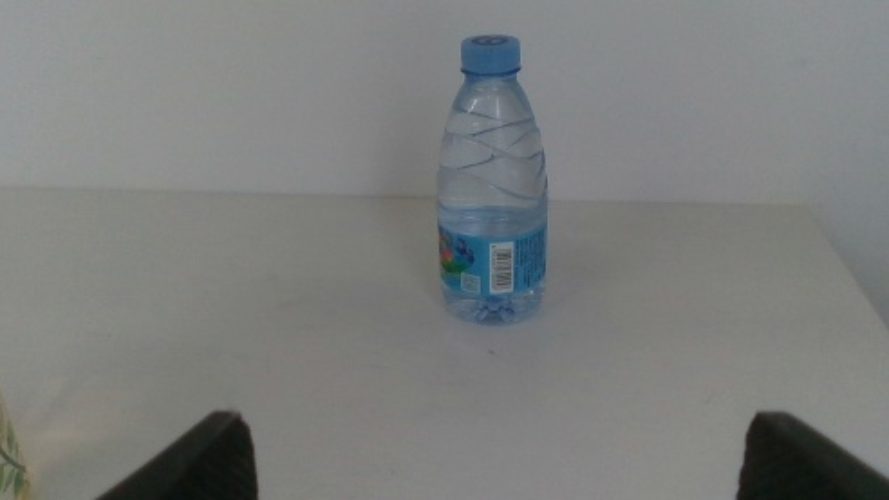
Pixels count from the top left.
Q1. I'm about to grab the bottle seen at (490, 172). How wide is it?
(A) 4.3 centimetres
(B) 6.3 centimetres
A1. (B)

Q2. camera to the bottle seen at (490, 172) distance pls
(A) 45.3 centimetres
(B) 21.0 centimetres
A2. (A)

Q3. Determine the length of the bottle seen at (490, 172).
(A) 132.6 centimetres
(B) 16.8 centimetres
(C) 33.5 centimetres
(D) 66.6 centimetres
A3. (B)

